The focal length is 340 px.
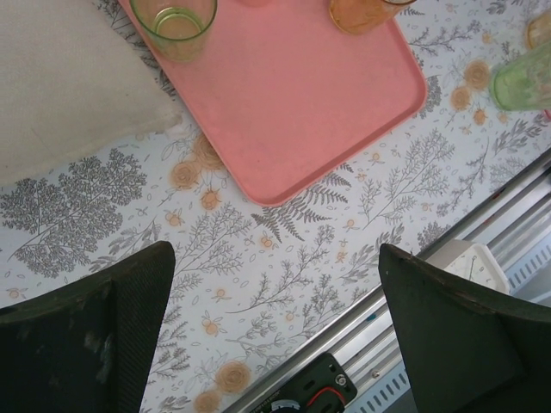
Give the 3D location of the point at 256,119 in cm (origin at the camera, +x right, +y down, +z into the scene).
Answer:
(-1.7, -10.0, 38.4)

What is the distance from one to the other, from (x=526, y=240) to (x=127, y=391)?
554 millimetres

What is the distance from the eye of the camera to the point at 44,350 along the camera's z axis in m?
0.067

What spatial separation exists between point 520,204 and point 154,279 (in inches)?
20.80

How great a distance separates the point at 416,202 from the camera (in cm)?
43.7

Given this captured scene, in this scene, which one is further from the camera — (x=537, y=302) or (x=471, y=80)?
(x=537, y=302)

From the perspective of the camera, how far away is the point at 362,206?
42.0 centimetres

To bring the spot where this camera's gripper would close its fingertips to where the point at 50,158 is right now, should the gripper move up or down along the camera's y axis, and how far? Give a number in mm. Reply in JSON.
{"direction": "up", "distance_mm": 58}

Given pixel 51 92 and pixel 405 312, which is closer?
pixel 405 312

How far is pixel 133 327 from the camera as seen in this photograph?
10.7 centimetres

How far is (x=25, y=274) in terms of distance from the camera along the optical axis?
0.344m

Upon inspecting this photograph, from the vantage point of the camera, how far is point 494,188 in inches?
18.19

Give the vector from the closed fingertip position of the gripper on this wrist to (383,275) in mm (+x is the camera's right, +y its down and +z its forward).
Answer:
(45, 10, -9)

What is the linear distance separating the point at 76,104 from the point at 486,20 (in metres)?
0.508

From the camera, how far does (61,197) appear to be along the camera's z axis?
0.348 meters

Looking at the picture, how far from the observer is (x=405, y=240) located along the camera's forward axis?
1.430ft

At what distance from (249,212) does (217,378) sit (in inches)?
7.76

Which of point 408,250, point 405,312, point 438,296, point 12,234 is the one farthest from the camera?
point 408,250

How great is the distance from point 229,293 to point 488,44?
47.1 centimetres

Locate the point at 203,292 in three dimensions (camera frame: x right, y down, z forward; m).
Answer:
(-0.078, 0.098, 0.384)

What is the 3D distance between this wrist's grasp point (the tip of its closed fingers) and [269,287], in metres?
0.262

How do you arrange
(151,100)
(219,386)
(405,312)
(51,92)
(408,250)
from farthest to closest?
(408,250), (219,386), (151,100), (51,92), (405,312)

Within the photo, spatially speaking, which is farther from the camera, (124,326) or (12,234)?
(12,234)

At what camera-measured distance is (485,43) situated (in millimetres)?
448

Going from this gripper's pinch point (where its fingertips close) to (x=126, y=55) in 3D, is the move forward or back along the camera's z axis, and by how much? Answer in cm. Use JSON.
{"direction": "forward", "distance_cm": 12.6}

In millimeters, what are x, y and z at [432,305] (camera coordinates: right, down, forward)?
(46, 28, 97)

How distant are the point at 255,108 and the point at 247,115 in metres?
0.012
